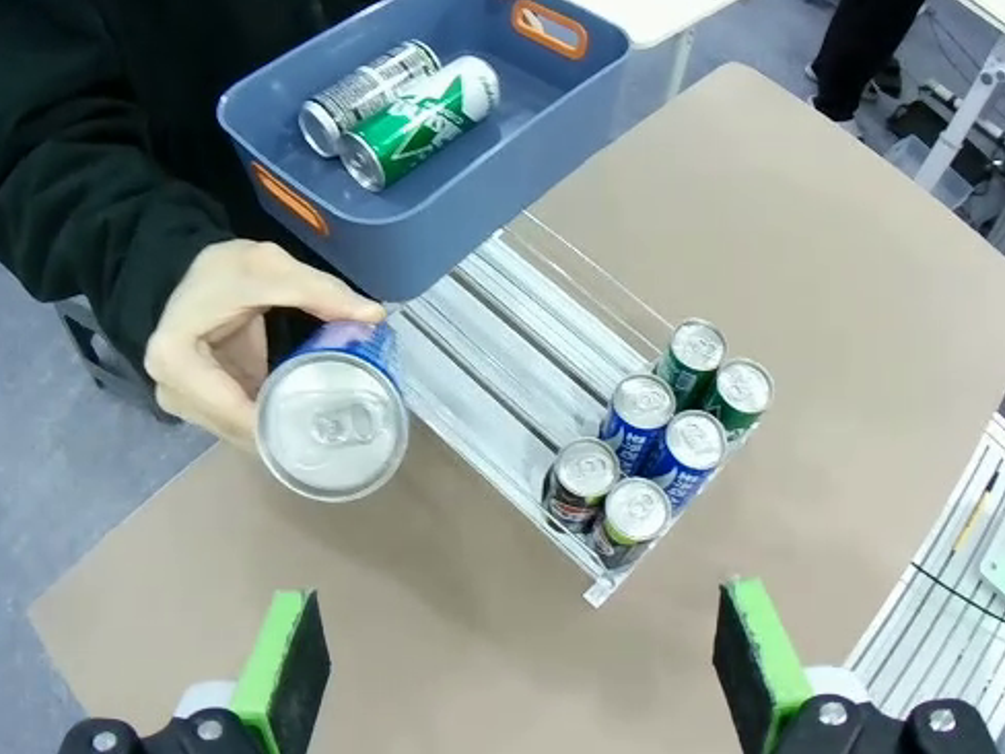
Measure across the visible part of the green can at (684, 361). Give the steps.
True size ~ 4.6 cm
Opposite edges: (666, 351), (713, 377)
Size in the image = sqrt((713 - 666)**2 + (377 - 351)**2) = 54 px
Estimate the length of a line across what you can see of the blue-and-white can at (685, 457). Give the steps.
True size ~ 4.9 cm
Opposite edges: (663, 438), (709, 477)
Size in the image = sqrt((709 - 663)**2 + (477 - 438)**2) = 60 px
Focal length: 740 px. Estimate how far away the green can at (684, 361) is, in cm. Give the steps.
Distance = focal length * true size / size in the image = 740 * 4.6 / 54 = 63.0 cm
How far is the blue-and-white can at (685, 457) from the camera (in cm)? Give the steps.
Distance = focal length * true size / size in the image = 740 * 4.9 / 60 = 60.4 cm
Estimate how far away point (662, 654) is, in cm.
64.0
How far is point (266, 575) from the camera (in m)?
0.650
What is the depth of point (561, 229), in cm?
85.6
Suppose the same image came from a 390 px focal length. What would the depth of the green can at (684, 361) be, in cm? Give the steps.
Distance = focal length * true size / size in the image = 390 * 4.6 / 54 = 33.2 cm
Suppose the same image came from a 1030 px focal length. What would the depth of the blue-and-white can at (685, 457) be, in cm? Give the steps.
Distance = focal length * true size / size in the image = 1030 * 4.9 / 60 = 84.1 cm
